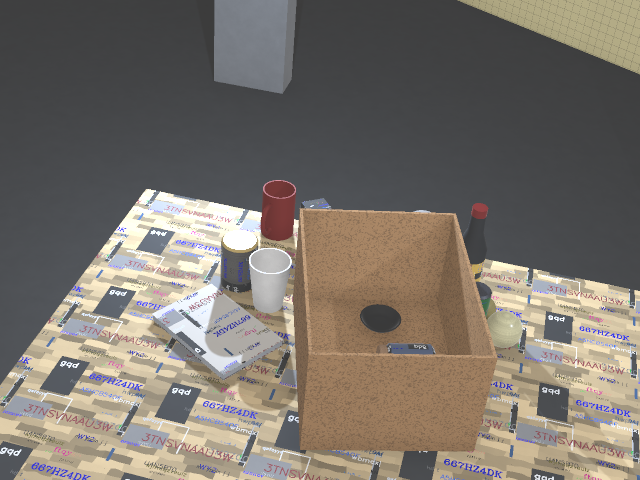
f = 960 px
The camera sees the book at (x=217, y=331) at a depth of 1.82 meters.
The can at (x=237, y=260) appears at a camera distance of 1.89 meters.
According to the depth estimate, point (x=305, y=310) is 1.59 meters from the camera.
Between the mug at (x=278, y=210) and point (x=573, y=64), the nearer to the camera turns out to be the mug at (x=278, y=210).
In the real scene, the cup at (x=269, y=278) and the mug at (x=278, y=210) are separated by 0.25 meters, point to point.
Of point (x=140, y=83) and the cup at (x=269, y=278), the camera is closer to the cup at (x=269, y=278).
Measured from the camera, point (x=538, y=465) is 1.63 meters away.
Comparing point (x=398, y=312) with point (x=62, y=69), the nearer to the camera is point (x=398, y=312).
